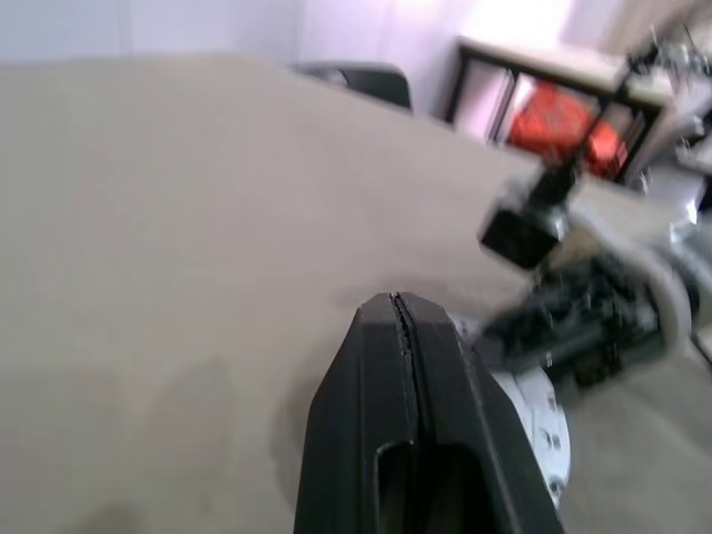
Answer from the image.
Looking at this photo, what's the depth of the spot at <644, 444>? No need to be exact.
225 millimetres
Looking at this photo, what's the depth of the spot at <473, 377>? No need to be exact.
67 millimetres
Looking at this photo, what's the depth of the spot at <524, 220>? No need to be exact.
223 millimetres
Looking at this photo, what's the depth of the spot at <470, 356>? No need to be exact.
72 millimetres
